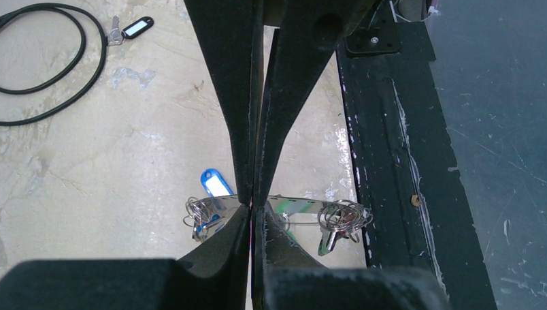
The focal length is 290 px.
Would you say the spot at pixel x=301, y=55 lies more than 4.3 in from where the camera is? no
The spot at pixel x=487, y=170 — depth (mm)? 316
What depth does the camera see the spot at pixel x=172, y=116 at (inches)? 13.8
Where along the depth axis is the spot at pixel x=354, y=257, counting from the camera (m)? 0.290
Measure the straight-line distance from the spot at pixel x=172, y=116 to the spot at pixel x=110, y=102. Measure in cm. 8.3
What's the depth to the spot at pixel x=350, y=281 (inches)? 1.3
